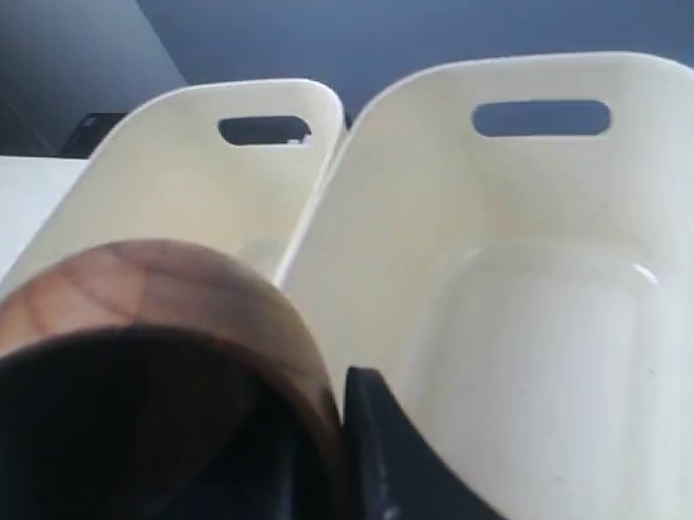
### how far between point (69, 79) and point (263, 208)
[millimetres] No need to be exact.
They're about 962mm apart.

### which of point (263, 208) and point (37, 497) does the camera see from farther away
It would be point (263, 208).

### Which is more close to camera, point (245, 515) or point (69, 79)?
Point (245, 515), I think.

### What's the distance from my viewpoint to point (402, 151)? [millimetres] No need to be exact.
370mm or so.

